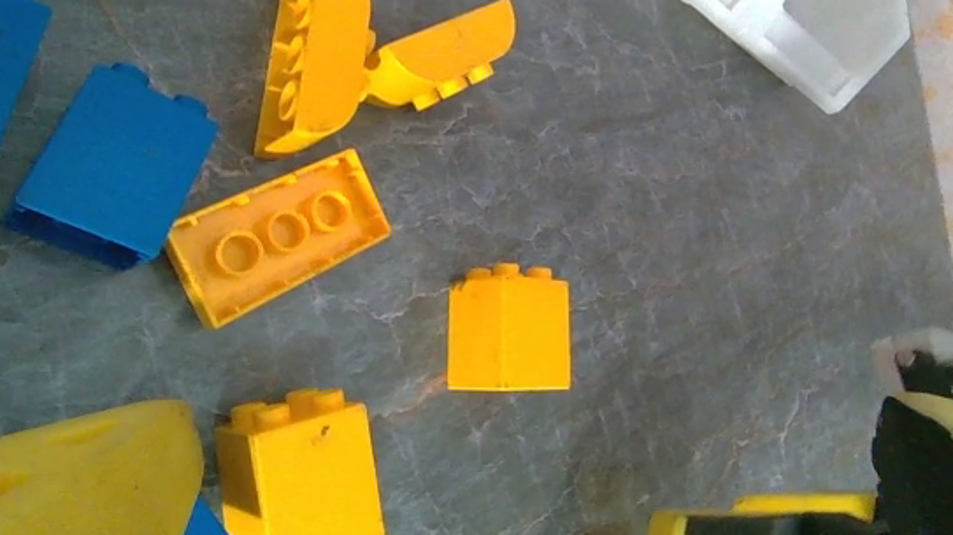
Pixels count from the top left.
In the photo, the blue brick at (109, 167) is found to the left of the gripper.
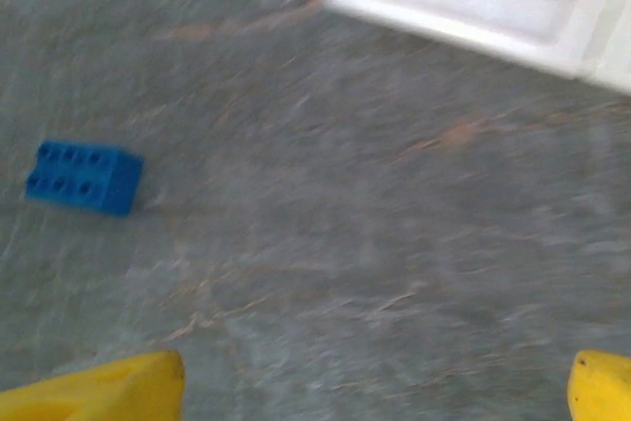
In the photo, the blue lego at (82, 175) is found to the left of the gripper.
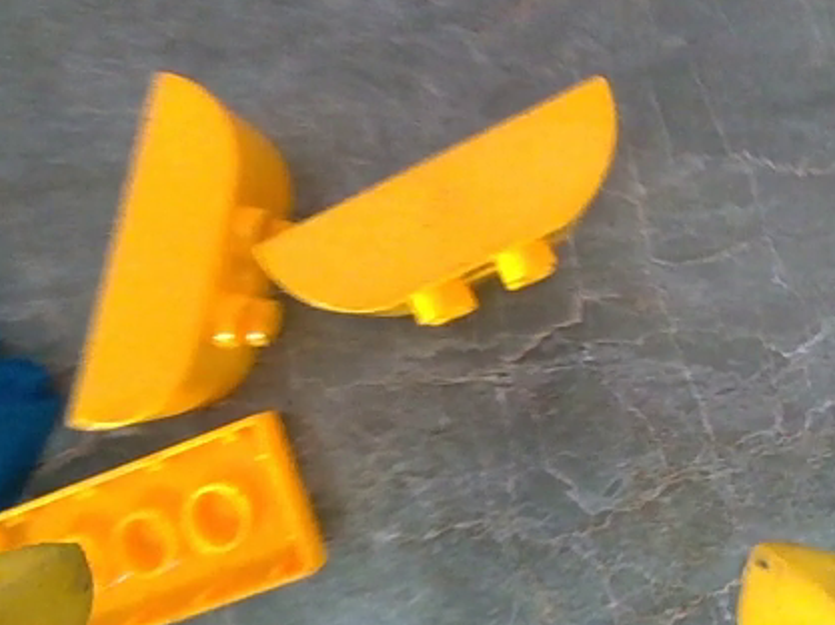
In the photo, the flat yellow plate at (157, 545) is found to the left of the gripper.
